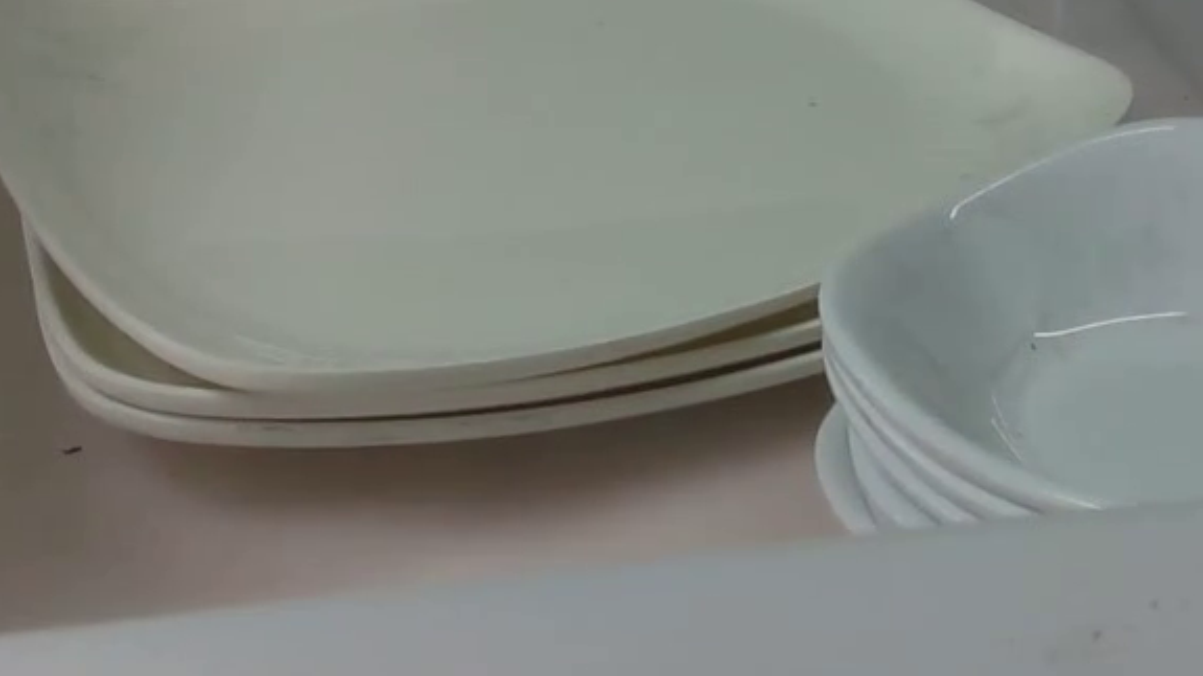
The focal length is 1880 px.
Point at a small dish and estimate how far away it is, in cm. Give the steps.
Pixel: (475, 139)
Edges: (32, 225), (1018, 23)
Size in pixels = √((1018 - 32)² + (225 - 23)²) = 1006 px
Physical size ≈ 24.8 cm
Distance = focal length × physical size / size in pixels = 1880 × 24.8 / 1006 = 46.3 cm
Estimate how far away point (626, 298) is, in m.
0.42
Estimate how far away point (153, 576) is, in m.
0.37
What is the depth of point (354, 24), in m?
0.53
